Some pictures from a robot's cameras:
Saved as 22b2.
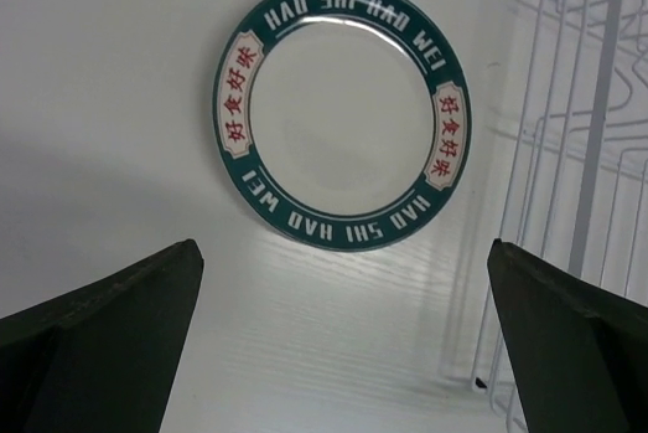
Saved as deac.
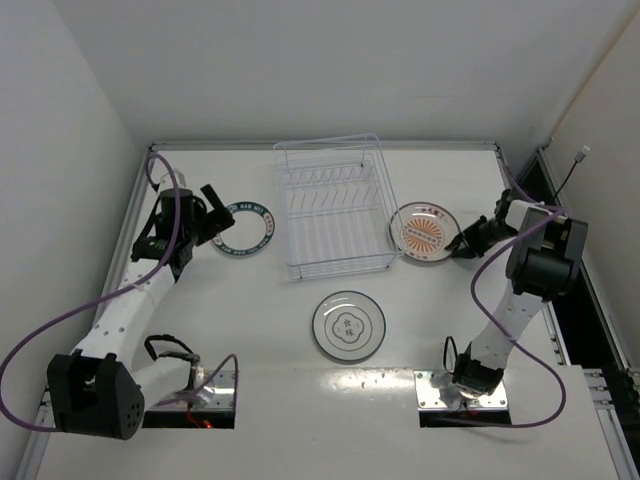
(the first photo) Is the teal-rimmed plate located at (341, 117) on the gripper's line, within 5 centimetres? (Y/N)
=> N
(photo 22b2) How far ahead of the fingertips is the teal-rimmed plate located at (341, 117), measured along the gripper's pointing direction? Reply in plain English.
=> Along the tool axis, the teal-rimmed plate located at (341, 117) sits beyond the tool tip by 16.8 centimetres.
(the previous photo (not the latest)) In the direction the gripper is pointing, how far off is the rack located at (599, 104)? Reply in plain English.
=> Moving straight along its axis, the tool tip reaches the level of the rack located at (599, 104) after 24.5 centimetres.
